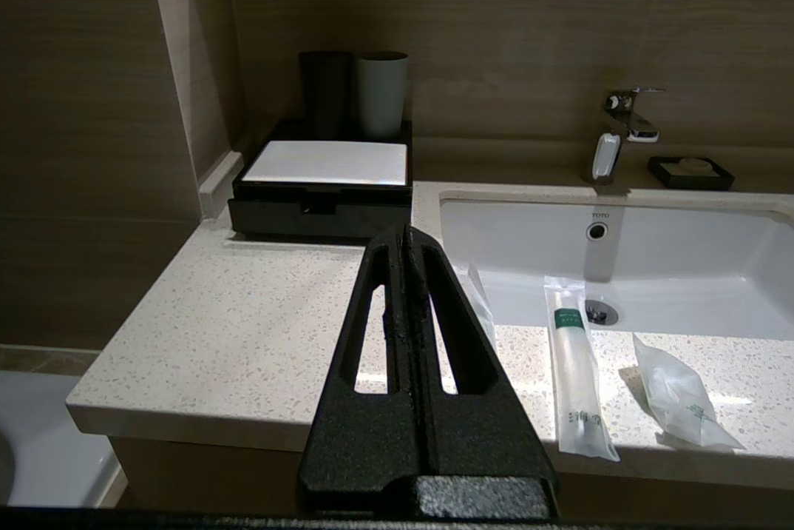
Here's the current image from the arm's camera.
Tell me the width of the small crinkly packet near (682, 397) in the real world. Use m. Approximately 0.044 m.
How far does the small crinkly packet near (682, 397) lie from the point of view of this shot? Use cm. 35.1 cm, roughly.
